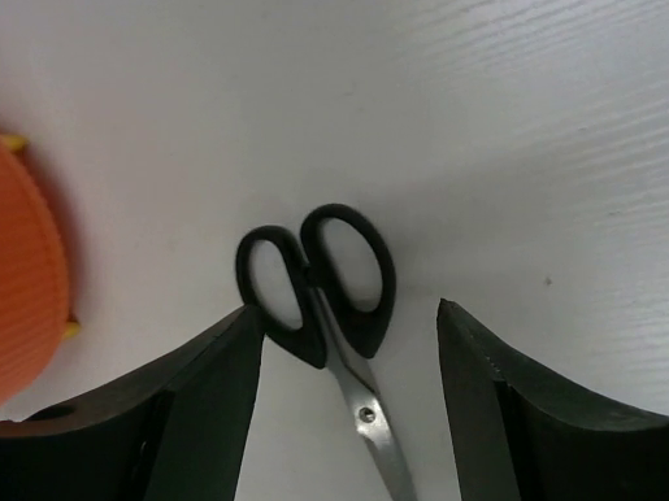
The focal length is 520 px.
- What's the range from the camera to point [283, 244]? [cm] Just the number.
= 20.1
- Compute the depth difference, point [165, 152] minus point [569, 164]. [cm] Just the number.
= 5.2
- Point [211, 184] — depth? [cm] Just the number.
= 21.2
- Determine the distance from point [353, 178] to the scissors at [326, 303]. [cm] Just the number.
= 5.0
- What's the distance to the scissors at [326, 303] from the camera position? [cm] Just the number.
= 20.3
